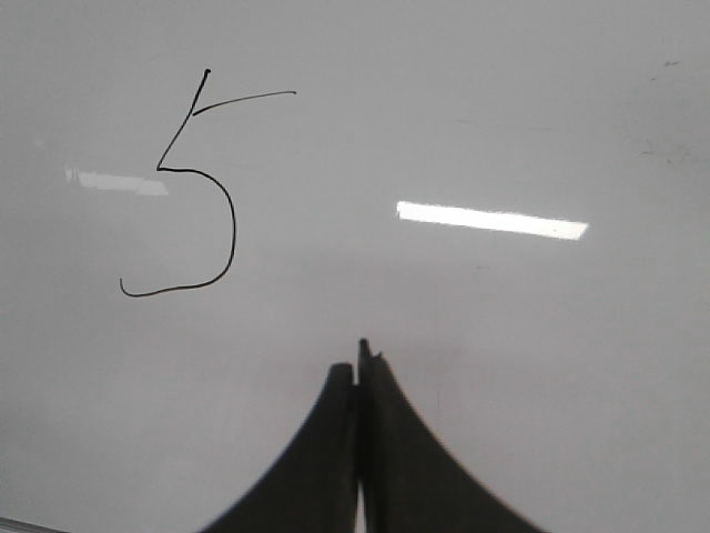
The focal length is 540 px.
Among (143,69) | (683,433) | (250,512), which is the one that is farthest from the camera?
(143,69)

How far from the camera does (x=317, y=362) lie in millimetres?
398

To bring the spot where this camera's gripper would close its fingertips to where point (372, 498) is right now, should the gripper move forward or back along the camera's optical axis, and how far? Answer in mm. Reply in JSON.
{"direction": "back", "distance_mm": 33}

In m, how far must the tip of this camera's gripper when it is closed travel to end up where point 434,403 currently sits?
0.283

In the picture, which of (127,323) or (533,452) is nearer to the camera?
(533,452)

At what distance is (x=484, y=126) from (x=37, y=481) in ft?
1.431

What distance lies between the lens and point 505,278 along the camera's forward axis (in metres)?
0.376

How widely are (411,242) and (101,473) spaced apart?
0.976 feet

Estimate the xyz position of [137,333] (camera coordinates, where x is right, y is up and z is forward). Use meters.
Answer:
(-0.164, -0.061, 0.420)

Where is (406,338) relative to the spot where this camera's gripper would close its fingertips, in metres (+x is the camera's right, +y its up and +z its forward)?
(0.036, -0.028, 0.271)

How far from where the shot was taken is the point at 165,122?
16.29 inches

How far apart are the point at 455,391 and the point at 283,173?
7.79 inches

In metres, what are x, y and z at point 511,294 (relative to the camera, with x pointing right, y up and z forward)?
(0.110, -0.028, 0.375)

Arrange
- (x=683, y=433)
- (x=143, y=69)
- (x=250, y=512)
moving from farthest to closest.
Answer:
1. (x=143, y=69)
2. (x=683, y=433)
3. (x=250, y=512)

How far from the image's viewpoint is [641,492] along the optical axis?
1.192ft

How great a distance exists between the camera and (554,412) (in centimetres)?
37.2

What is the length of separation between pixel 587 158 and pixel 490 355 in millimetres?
148

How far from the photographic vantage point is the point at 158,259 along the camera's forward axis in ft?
1.366

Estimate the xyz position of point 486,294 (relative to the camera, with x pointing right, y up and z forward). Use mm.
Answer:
(93, -28, 378)

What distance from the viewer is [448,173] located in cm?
38.1

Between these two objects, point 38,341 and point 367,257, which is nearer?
point 367,257

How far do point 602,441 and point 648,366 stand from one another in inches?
2.27

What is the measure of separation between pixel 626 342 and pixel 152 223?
1.136 feet

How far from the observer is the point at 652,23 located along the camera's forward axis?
1.179ft

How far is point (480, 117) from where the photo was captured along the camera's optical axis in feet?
1.238

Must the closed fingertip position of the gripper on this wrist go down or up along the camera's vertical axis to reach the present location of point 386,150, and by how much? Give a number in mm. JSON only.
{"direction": "up", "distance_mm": 105}

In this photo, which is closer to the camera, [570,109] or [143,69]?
[570,109]
